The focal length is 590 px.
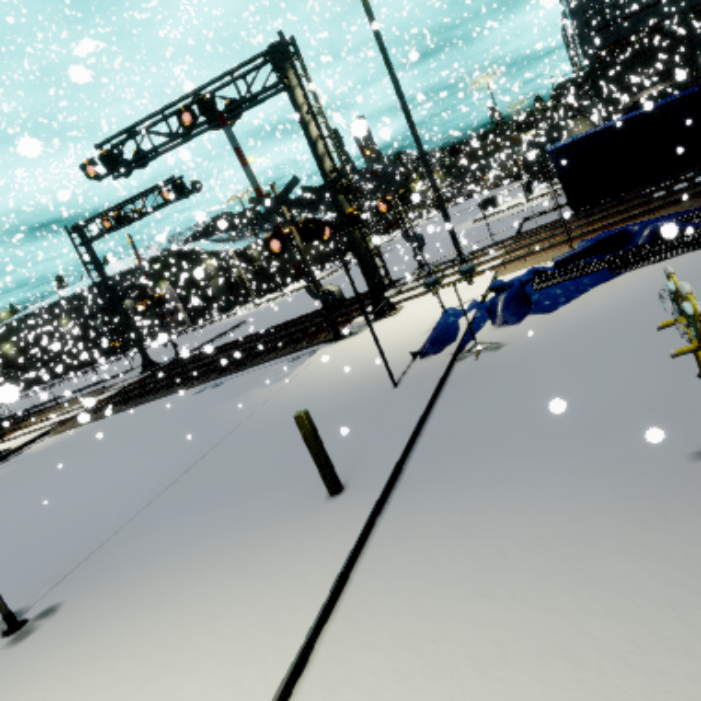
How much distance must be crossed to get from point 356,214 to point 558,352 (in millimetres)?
9961

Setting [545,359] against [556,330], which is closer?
[545,359]

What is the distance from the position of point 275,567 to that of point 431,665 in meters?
2.53

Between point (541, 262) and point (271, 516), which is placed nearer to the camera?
point (271, 516)

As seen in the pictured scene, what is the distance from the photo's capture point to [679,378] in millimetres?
6870

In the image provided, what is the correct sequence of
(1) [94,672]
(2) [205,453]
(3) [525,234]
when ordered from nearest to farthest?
(1) [94,672] < (2) [205,453] < (3) [525,234]

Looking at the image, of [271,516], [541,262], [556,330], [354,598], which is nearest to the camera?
[354,598]

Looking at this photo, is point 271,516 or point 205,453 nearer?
point 271,516

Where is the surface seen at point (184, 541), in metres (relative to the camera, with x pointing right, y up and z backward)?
(-2.20, -2.58, -8.24)

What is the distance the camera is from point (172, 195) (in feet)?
52.9

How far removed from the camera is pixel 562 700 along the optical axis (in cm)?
357

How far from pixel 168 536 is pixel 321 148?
13.2m

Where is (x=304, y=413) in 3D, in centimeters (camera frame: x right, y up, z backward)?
(-54, -77, -736)

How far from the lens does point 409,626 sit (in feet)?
15.9

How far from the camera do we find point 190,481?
426 inches

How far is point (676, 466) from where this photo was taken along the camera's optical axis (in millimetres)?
5257

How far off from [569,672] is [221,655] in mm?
3063

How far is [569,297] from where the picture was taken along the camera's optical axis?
1238 cm

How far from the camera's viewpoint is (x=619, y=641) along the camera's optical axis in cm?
378

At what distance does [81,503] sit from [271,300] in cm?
4217

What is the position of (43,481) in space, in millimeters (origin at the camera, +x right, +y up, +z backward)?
(-8752, -3747, -17923)

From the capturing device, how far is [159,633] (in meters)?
6.22

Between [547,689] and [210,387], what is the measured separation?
1918cm
